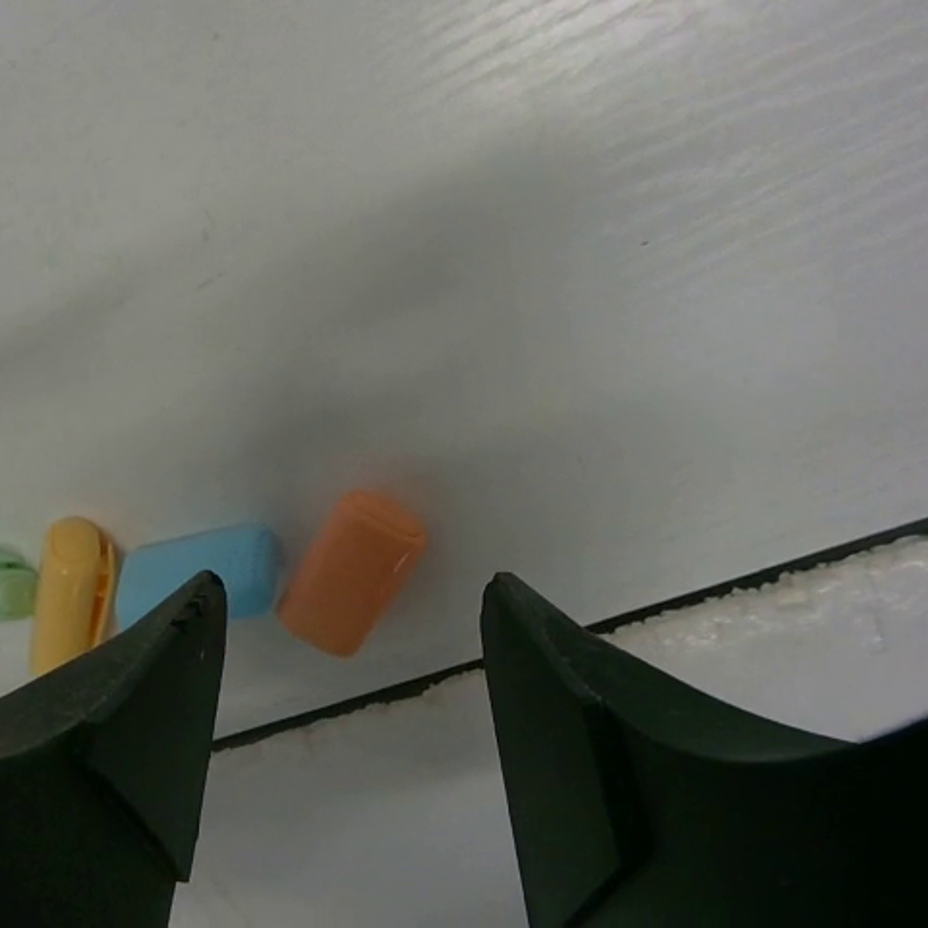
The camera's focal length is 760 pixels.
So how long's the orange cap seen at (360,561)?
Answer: 4.0 cm
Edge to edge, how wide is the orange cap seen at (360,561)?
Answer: 2.3 cm
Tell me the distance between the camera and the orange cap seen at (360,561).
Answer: 17.9 cm
